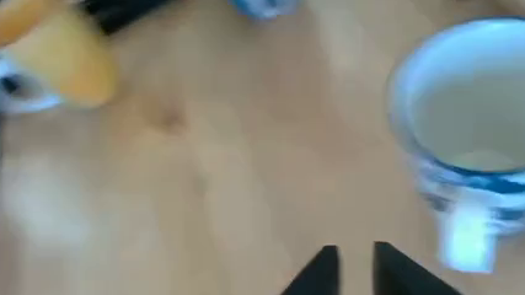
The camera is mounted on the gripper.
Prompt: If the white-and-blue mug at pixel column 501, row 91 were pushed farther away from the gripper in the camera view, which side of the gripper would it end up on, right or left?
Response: right

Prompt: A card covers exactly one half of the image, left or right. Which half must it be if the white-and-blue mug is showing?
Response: left

